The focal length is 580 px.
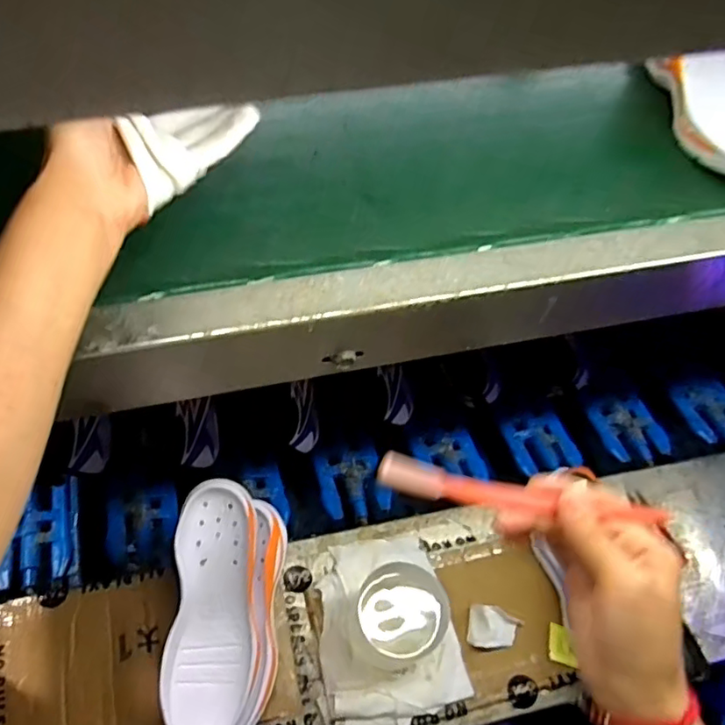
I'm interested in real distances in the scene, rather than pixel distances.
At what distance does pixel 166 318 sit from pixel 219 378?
0.216 feet

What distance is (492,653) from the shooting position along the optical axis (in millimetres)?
638

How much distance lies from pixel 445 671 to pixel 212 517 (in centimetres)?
29.9

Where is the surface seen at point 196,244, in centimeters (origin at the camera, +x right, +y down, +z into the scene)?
(-12.6, -8.8, 43.6)

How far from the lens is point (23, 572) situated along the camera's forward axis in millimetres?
646

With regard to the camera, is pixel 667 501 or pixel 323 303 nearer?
pixel 323 303

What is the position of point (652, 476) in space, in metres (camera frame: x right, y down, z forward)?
(0.381, 0.155, 0.812)

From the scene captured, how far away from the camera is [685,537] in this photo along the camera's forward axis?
2.515ft

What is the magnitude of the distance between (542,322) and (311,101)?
0.947 ft

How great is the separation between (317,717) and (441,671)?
14.0 centimetres

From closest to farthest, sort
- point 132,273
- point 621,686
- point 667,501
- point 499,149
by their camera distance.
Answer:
point 621,686, point 132,273, point 499,149, point 667,501

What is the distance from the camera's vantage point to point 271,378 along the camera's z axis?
0.45m

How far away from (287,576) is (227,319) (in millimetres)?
385

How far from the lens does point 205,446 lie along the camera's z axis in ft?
2.45

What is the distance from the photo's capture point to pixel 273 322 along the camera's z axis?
0.40 meters

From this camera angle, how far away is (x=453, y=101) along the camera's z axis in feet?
1.91

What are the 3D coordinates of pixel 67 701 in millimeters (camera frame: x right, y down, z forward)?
(-304, 350, 544)

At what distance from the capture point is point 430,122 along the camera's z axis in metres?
0.56

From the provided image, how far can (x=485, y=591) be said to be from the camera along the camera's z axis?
27.00 inches

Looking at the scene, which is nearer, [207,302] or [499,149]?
[207,302]

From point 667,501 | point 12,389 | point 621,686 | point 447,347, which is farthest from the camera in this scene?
point 667,501

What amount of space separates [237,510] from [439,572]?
265mm

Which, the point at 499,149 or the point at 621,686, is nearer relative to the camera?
the point at 621,686
